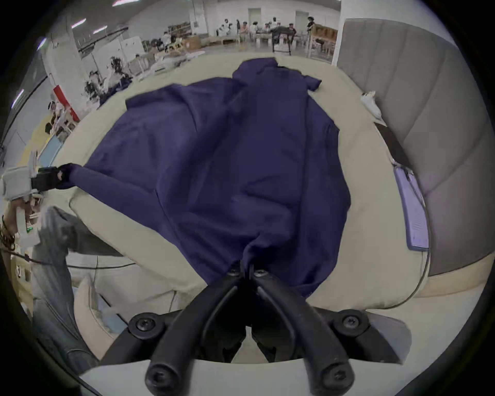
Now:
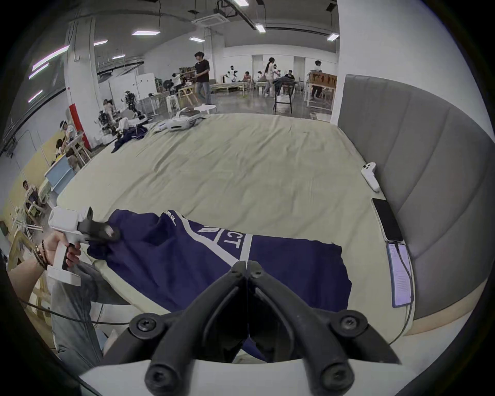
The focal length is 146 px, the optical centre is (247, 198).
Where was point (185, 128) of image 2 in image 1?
[169, 70]
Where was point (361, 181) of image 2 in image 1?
[360, 108]
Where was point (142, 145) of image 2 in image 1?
[126, 93]
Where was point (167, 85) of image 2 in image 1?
[156, 44]
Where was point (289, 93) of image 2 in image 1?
[288, 43]
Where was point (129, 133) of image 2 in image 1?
[113, 89]
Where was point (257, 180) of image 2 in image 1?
hidden
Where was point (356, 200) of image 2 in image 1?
[354, 118]
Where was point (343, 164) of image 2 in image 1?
[339, 90]
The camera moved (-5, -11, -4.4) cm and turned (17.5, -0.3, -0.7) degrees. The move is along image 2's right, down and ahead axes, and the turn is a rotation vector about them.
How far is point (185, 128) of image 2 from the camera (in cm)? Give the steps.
Same point in image 1: (169, 70)
Lens distortion: too large to triangulate
Depth ≈ 76.9 cm
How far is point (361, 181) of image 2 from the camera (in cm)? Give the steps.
Same point in image 1: (360, 108)
Lens distortion: too large to triangulate
Depth ≈ 40.0 cm
